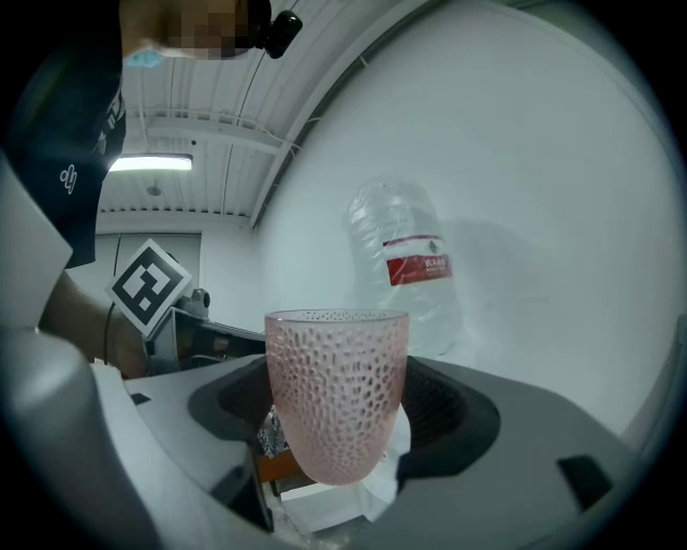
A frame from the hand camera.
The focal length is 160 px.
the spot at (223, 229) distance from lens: 2385 mm
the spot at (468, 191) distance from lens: 401 mm
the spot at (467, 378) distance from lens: 46 mm
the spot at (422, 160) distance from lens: 504 mm
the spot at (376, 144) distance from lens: 662 mm
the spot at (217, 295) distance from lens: 2117 mm
